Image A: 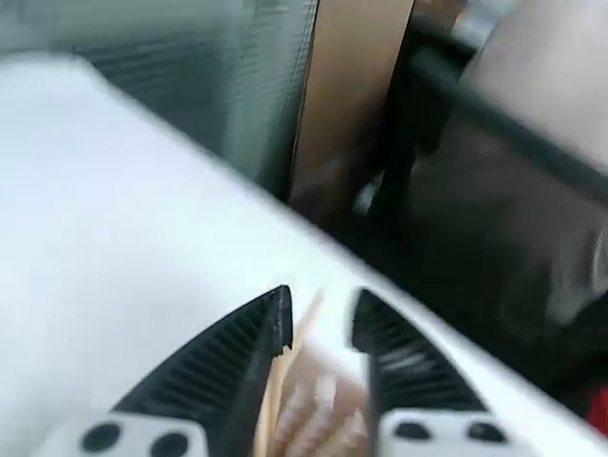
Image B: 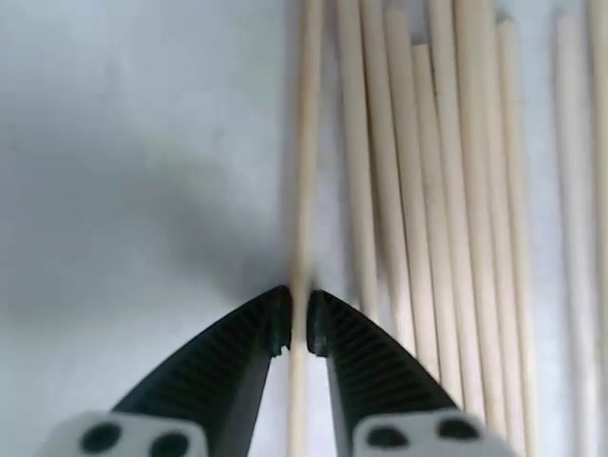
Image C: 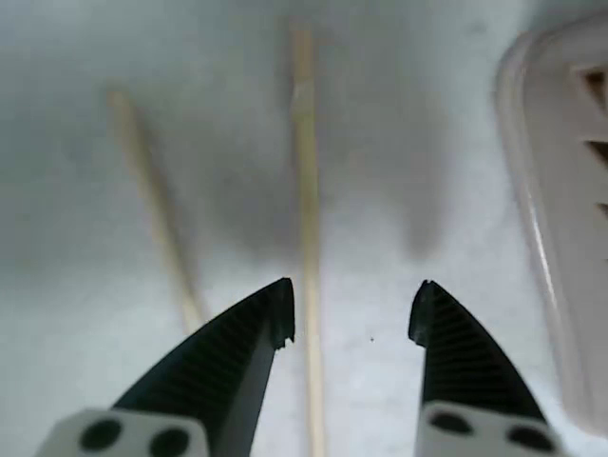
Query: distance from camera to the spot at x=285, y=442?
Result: 16.4 cm.
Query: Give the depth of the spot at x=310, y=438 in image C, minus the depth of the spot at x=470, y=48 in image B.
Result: 2.4 cm.
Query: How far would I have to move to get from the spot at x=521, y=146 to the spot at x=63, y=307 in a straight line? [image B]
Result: 16.7 cm.
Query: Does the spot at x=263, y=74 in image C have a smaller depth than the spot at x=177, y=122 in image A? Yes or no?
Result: Yes.
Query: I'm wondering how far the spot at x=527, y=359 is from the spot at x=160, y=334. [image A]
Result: 53.6 cm.
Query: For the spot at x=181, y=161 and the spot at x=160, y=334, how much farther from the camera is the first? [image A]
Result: 15.8 cm.
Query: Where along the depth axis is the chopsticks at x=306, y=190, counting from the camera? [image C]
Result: 14.1 cm.
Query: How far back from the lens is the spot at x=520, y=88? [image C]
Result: 13.2 cm.
